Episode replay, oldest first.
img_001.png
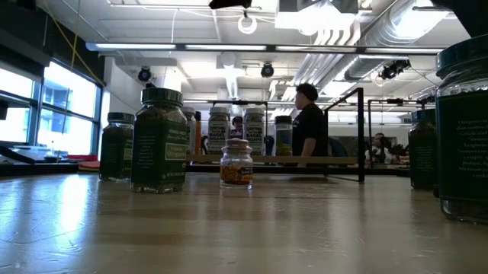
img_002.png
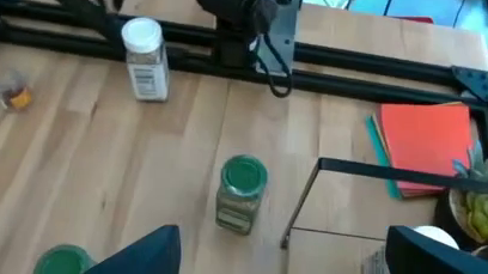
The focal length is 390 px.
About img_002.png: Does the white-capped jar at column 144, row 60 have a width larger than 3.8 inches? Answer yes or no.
No
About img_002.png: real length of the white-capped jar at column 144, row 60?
Somewhere around 4.2 inches.
